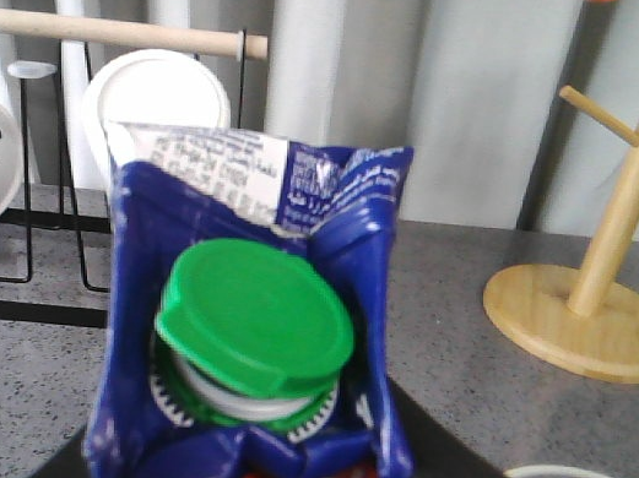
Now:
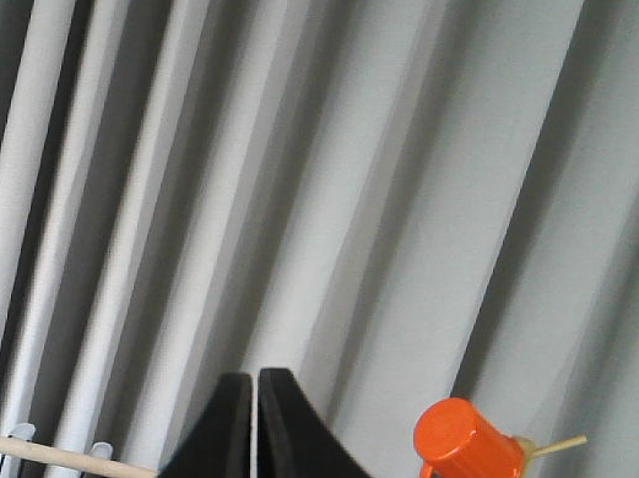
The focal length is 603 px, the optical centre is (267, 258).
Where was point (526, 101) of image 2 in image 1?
out of view
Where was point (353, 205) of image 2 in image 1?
out of view
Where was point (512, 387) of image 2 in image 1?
out of view
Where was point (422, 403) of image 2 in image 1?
out of view
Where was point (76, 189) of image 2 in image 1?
out of view
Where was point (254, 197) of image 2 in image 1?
out of view
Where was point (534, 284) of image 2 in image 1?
out of view
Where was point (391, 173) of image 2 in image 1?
out of view
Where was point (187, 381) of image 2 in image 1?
out of view
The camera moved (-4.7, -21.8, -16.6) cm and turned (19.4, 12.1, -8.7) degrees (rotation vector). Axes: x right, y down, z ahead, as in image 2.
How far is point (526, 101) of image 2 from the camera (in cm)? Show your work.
Match in image 1: out of view, so can't triangulate
Depth by eye ≈ 61.5 cm
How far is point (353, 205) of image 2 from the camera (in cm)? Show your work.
Match in image 1: out of view, so can't triangulate
Depth by eye ≈ 61.2 cm
